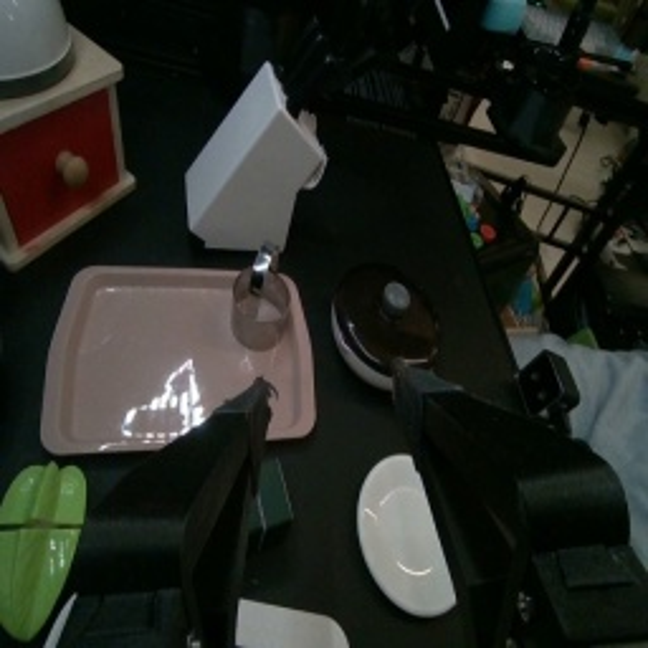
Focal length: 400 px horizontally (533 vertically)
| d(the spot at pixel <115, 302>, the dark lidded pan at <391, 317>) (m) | 0.292 |
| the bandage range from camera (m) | No bandage visible. |
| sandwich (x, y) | No sandwich in this image. |
